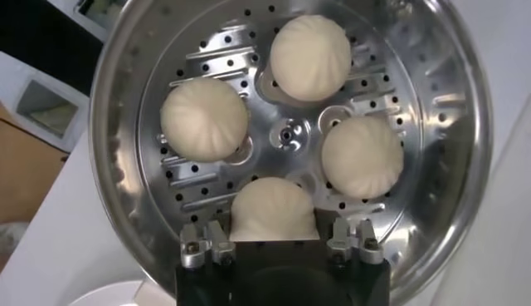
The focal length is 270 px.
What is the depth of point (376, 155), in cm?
22.4
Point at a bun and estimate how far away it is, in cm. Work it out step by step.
Location: (273, 210)
Edges: (232, 209), (313, 208)
Size in the image = √((313 - 232)² + (209 - 208)²) = 81 px
Physical size ≈ 7.0 cm
Distance = focal length × physical size / size in the image = 270 × 7.0 / 81 = 23.3 cm
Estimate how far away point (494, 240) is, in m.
0.447
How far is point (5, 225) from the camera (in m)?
1.056
